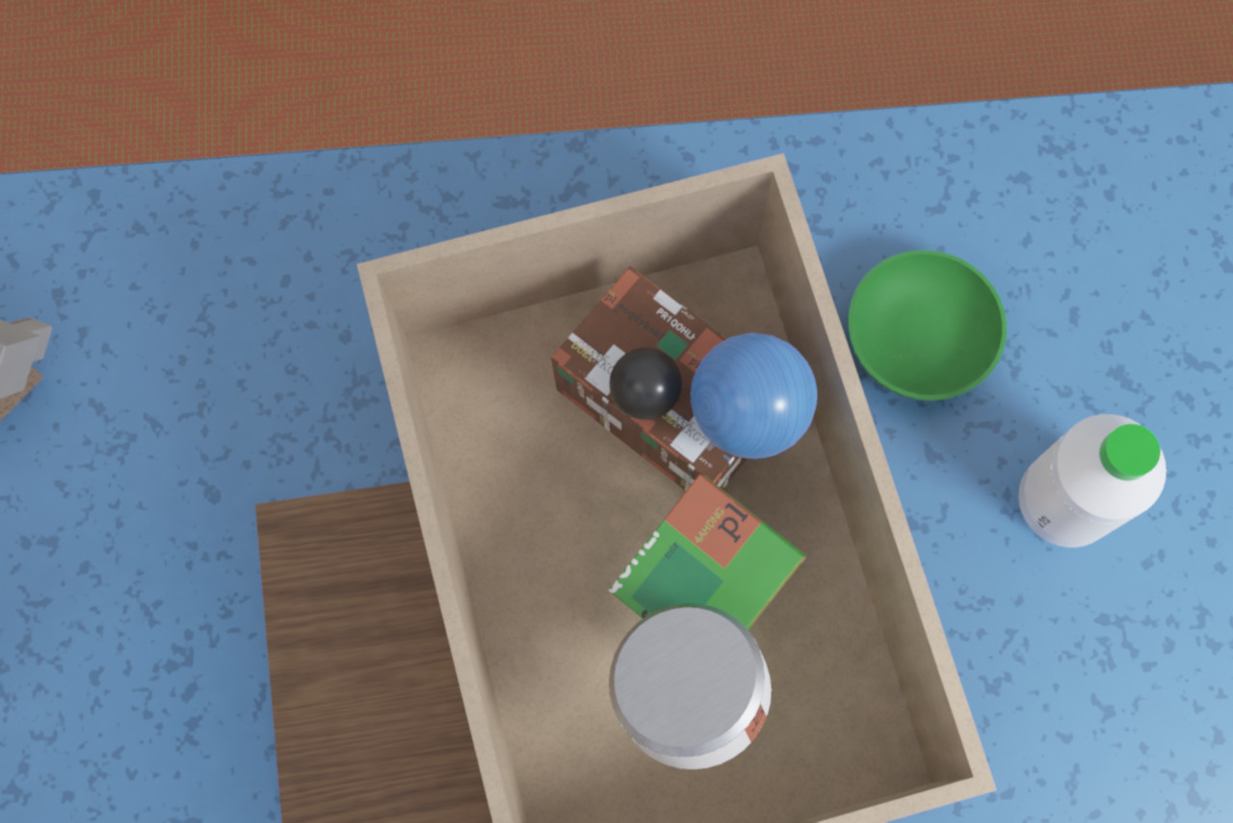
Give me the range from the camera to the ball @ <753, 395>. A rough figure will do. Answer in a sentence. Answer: From the lens, the ball @ <753, 395> is about 81 centimeters away.
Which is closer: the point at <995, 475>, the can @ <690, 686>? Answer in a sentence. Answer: For the point at <995, 475> versus the can @ <690, 686>, closer to the camera is the can @ <690, 686>.
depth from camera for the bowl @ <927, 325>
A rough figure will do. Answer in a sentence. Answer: The estimated depth of the bowl @ <927, 325> from the camera is 97 centimeters.
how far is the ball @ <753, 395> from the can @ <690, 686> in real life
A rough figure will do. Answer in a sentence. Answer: The distance separating the can @ <690, 686> and the ball @ <753, 395> is roughly 16 centimeters.
